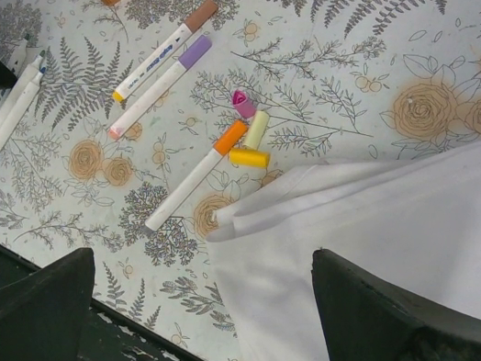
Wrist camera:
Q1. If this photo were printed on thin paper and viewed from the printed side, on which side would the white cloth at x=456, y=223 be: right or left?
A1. right

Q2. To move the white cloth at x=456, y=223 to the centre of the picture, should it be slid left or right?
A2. left

